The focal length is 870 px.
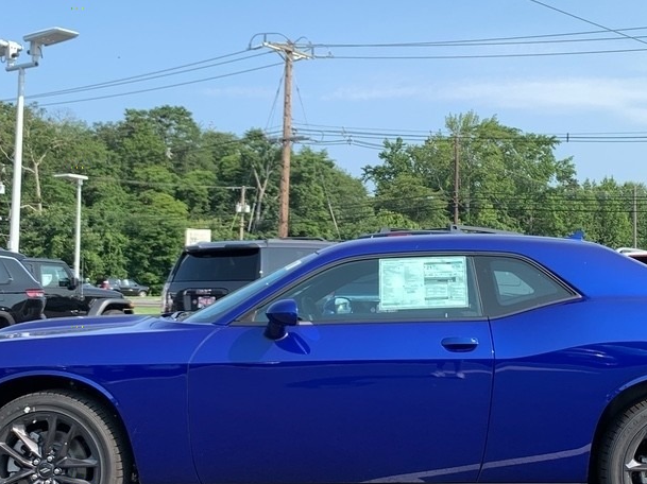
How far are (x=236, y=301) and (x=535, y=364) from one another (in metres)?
1.58

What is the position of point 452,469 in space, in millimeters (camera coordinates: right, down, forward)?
(633, 1118, 4304)

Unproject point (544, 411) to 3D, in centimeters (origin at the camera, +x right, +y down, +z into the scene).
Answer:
(107, 82, 421)

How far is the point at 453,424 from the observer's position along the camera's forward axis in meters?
4.24

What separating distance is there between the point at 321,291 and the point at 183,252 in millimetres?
6611

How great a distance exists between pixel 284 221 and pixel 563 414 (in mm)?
27095

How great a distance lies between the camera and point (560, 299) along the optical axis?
14.4 ft

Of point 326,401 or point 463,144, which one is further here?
point 463,144

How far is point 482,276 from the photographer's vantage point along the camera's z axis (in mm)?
4487

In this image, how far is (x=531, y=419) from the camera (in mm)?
4222

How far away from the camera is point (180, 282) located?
10.4 meters

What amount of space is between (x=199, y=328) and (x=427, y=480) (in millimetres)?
1375

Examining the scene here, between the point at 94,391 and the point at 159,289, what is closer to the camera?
the point at 94,391

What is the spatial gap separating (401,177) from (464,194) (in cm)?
722

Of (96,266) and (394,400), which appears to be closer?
(394,400)

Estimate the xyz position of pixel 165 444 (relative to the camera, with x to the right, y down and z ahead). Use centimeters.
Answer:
(-77, 99, 443)

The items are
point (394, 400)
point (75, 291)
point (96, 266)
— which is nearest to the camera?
point (394, 400)

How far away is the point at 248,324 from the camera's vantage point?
4486 millimetres

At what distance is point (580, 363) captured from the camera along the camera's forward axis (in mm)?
4196

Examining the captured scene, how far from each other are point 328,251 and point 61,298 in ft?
38.9

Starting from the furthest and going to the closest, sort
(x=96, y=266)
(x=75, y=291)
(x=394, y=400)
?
(x=96, y=266), (x=75, y=291), (x=394, y=400)

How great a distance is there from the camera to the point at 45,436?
458 centimetres

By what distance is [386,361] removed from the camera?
168 inches
